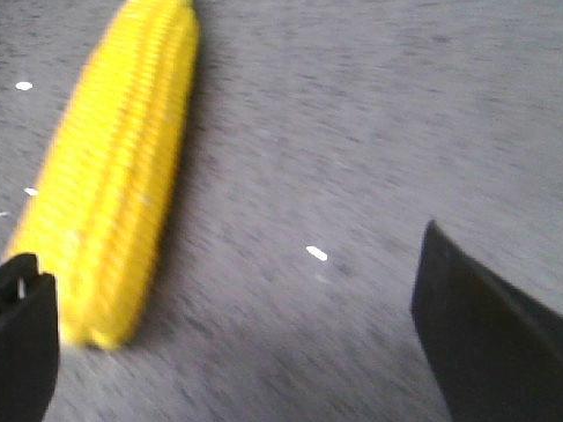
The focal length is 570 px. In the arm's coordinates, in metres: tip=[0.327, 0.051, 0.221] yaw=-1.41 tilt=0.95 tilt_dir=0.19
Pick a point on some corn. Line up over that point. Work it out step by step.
Corn: at (121, 170)
Going straight down, the gripper lands at: (252, 390)
Error right in the image ≈ -0.044 m
Error up in the image ≈ 0.068 m
Image right, in the arm's axes = (cos(yaw), sin(yaw)) = (cos(-1.41), sin(-1.41)) = (0.160, -0.987)
Image up, in the arm's axes = (-sin(yaw), cos(yaw)) = (0.987, 0.160)
Move = error right × image right + error up × image up = -0.044 × (0.160, -0.987) + 0.068 × (0.987, 0.160) = (0.060, 0.054) m
Goal = tip + move = (0.327, 0.051) + (0.060, 0.054) = (0.387, 0.105) m
Distance to move = √(0.060² + 0.054²) = 0.081 m
Lined up to begin with (within 0.02 m)? 0.081 ≥ 0.02, so no
